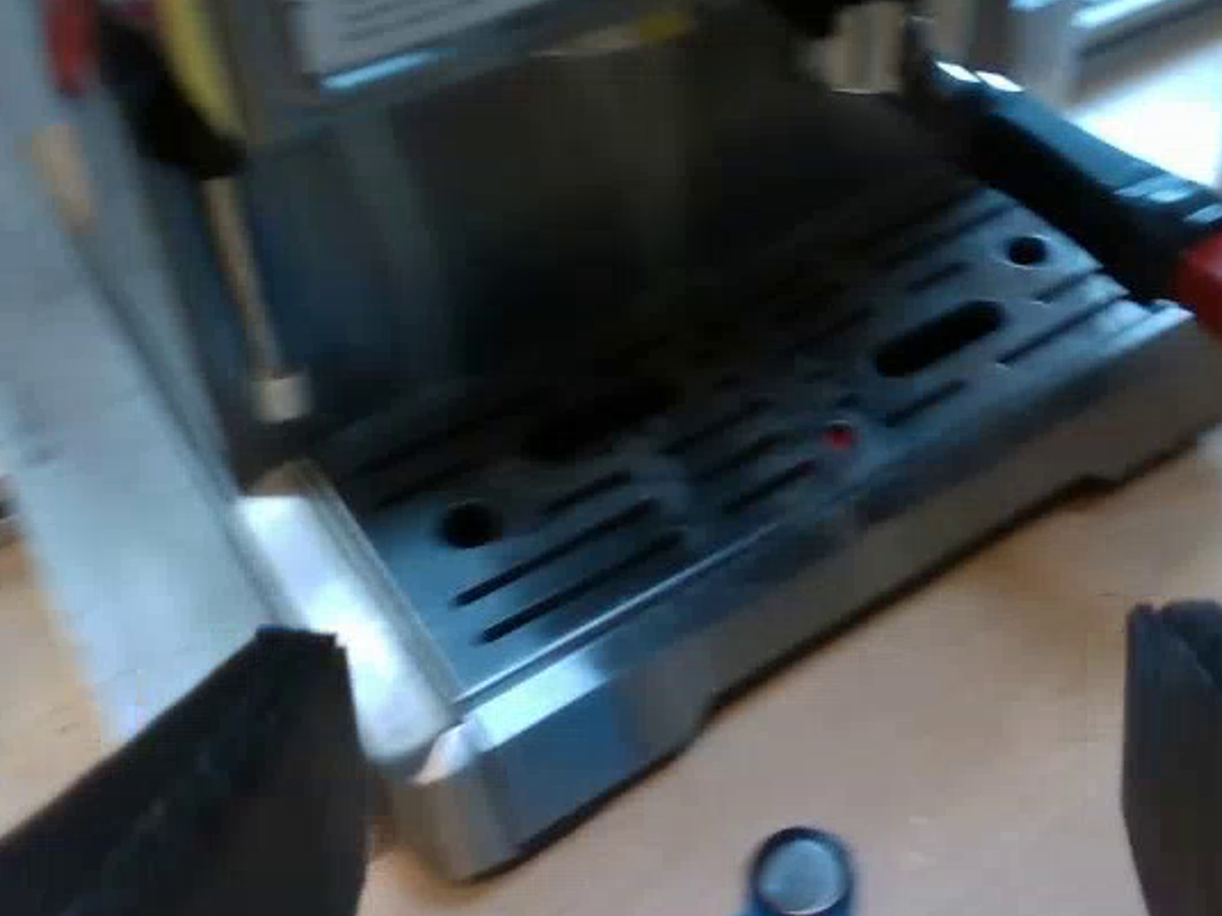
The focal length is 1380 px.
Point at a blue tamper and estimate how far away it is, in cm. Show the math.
Position in the image: (800, 876)
Edges: (748, 876), (855, 876)
Size in pixels = 855 - 748 = 107 px
Real size: about 2.8 cm
Distance from the camera = focal length * real size / size in pixels = 1380 * 2.8 / 107 = 36.1 cm
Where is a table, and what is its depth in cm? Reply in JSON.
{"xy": [1028, 629], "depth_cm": 44.5}
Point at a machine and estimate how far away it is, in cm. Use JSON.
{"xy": [526, 172], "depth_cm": 42.6}
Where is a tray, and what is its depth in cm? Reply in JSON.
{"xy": [640, 595], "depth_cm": 38.7}
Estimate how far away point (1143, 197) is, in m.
0.34
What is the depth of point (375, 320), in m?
0.42
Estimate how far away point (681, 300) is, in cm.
48.4
